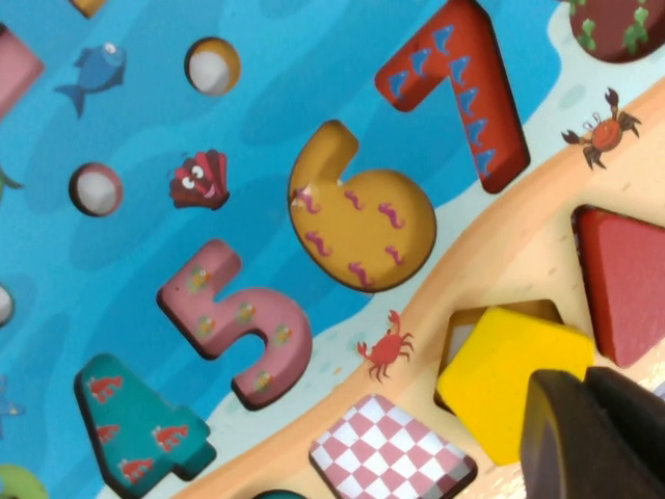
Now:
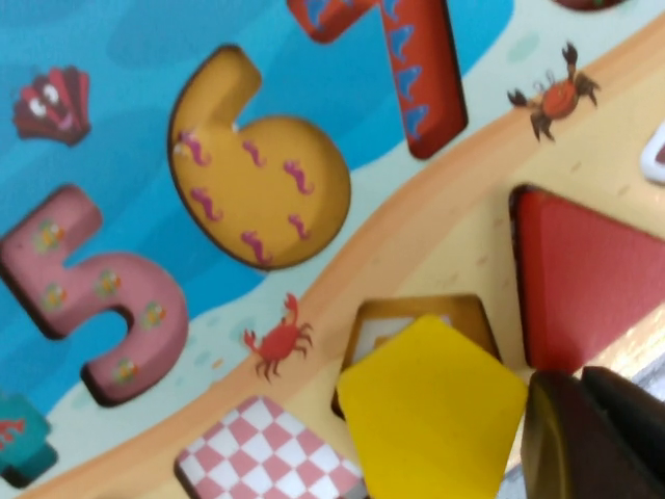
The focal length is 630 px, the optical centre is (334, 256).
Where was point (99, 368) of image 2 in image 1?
[243, 380]
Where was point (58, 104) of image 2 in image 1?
[203, 179]
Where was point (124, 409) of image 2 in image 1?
[265, 411]
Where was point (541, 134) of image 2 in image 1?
[594, 164]
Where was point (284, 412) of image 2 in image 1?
[394, 406]
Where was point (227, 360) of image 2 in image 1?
[344, 367]
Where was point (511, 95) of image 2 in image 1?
[565, 134]
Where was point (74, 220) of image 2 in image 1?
[219, 266]
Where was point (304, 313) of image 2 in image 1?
[405, 325]
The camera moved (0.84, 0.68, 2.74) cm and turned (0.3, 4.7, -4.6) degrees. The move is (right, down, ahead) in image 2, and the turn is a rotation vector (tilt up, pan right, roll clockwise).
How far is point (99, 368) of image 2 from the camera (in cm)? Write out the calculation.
Match in image 1: (243, 380)
Lens distortion: small
Corrected for the turn = (243, 380) rotated by (-0.3, -4.7, 4.6) degrees = (179, 376)
Disparity in x = 179 − 99 = 80 px
Pixels from centre = 179 − 334 = -155 px
Depth = (focal length × move right − pixels from centre × move ahead) ÷ disparity = (630 × 0.84 − (-155) × 2.74) ÷ 80 = (529.2 − (-424.7)) ÷ 80 = 953.9 ÷ 80 = 11.9 cm
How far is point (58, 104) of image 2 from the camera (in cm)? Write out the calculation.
Match in image 1: (203, 179)
Lens distortion: small
Corrected for the turn = (203, 179) rotated by (-0.3, -4.7, 4.6) degrees = (155, 168)
Disparity in x = 155 − 58 = 97 px
Pixels from centre = 155 − 334 = -179 px
Depth = (focal length × move right − pixels from centre × move ahead) ÷ disparity = (630 × 0.84 − (-179) × 2.74) ÷ 97 = (529.2 − (-490.46)) ÷ 97 = 1019.66 ÷ 97 = 10.5 cm
